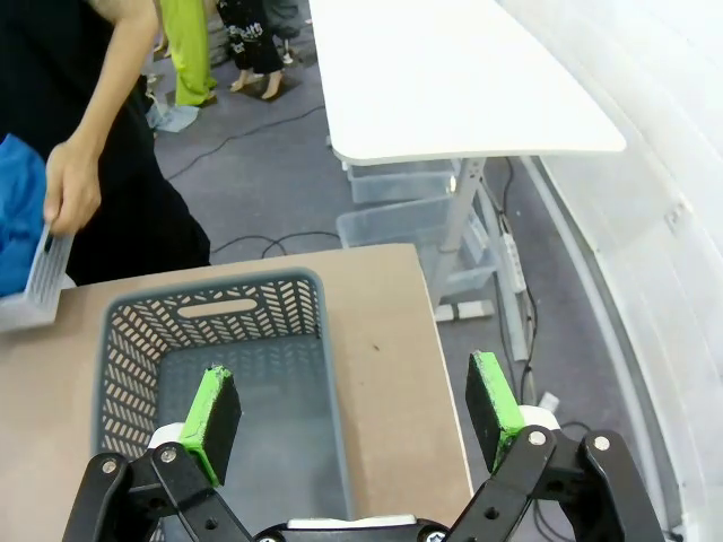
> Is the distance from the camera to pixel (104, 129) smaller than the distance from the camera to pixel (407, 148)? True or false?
True.
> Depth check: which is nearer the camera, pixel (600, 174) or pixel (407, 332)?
pixel (407, 332)
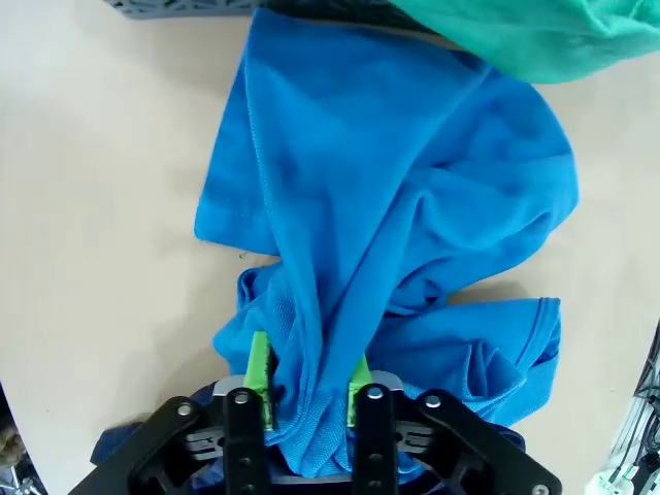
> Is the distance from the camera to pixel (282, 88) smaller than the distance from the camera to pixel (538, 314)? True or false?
True.
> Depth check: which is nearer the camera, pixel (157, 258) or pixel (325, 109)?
pixel (325, 109)
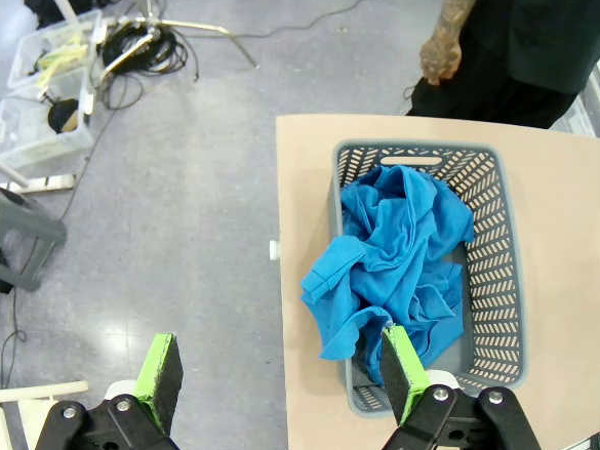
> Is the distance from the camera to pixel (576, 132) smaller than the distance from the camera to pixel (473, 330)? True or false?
False.
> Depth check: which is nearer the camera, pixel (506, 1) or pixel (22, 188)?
pixel (506, 1)
